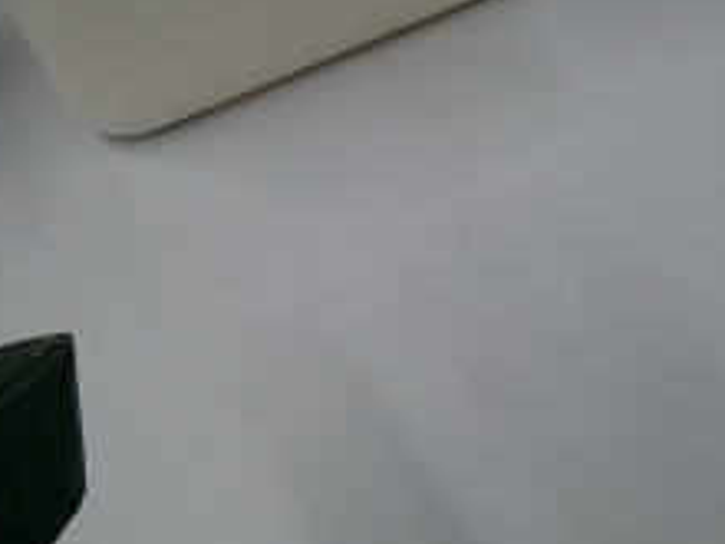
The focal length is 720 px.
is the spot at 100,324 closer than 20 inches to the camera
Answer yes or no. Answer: yes
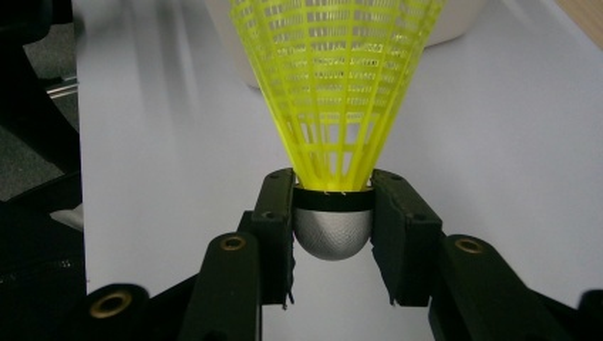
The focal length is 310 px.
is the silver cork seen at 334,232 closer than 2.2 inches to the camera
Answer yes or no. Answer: no
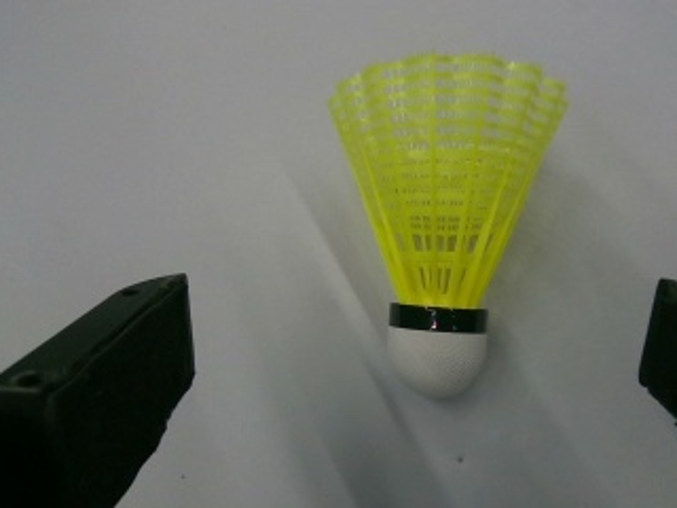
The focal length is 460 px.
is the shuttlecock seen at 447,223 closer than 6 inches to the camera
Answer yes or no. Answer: yes
